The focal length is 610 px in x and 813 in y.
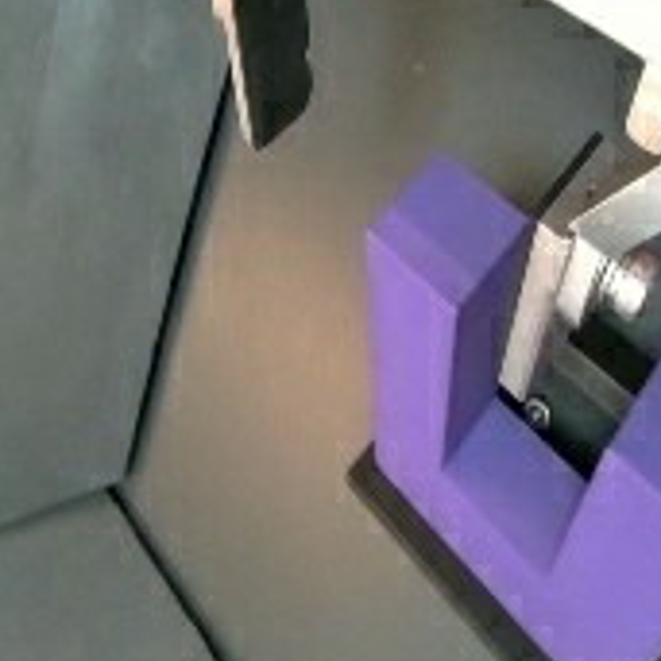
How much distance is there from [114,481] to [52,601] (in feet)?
0.213

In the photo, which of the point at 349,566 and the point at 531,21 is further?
the point at 349,566

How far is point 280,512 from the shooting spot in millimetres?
312

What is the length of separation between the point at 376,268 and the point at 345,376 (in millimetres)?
124

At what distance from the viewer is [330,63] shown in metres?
0.273

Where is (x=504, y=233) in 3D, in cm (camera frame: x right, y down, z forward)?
(4.4, -1.8, 15.1)

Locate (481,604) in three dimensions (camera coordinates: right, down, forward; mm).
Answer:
(53, 72, 208)

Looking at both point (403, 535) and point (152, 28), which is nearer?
point (403, 535)

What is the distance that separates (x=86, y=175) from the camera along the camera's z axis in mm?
316

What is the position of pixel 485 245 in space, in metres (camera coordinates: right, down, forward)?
(0.039, -0.016, 0.149)

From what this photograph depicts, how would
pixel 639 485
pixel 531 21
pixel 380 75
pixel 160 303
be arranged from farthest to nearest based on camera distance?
pixel 160 303 > pixel 380 75 > pixel 531 21 > pixel 639 485

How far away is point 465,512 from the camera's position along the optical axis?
0.193 metres

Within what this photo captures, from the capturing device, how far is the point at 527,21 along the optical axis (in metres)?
0.219

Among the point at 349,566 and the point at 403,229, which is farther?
the point at 349,566

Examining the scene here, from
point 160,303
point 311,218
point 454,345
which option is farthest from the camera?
point 160,303

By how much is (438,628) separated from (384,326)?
0.135m

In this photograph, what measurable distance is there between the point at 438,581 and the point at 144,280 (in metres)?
0.207

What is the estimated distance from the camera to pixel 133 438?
14.63 inches

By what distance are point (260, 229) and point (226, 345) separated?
53 mm

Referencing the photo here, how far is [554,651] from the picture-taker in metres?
0.193

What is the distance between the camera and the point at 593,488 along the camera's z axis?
13.3 cm

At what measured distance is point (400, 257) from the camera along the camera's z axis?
15.0 centimetres

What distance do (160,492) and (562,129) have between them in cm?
27.8
